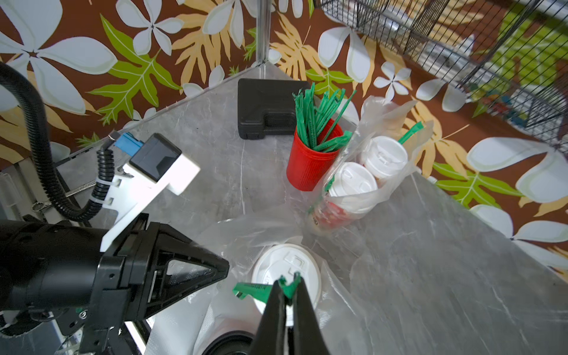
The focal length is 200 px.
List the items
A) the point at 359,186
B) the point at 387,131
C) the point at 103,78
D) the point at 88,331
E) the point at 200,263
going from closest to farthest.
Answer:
the point at 88,331, the point at 200,263, the point at 359,186, the point at 387,131, the point at 103,78

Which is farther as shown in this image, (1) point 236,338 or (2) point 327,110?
(2) point 327,110

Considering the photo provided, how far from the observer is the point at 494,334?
414 mm

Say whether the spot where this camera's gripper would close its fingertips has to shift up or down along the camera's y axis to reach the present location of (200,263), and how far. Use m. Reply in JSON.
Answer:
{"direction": "down", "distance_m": 0.028}

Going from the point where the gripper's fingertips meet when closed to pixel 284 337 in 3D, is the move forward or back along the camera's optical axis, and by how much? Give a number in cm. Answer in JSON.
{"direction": "back", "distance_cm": 3.1}

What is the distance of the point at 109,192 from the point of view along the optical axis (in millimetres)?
162

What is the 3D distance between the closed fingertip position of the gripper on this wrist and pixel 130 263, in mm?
117

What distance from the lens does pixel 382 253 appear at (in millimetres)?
468

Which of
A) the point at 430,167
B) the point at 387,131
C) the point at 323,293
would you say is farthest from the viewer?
the point at 430,167

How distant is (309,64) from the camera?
695mm

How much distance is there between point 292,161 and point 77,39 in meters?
0.508

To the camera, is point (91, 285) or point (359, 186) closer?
point (91, 285)

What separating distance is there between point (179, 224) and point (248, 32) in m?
0.648

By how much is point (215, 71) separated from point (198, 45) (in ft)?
0.348

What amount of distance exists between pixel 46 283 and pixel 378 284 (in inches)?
19.65

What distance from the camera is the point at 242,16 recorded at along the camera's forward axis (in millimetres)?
658

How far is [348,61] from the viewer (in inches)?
23.52

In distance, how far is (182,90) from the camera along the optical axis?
0.664 m

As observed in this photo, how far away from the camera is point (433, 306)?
42.6 cm

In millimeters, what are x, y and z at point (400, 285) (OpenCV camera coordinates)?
(259, 224, 439)

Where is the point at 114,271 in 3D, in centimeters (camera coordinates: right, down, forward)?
(-11.3, 6.0, 13.4)

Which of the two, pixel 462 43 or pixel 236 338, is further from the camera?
pixel 462 43

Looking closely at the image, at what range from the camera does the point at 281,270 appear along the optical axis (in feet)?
0.817

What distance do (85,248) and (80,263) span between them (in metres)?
0.011

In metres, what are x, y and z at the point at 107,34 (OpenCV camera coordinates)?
(-0.388, -0.295, 0.441)

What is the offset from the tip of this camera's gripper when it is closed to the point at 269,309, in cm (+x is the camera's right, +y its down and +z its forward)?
(-0.5, -0.4, -2.0)

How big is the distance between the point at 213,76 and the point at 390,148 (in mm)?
634
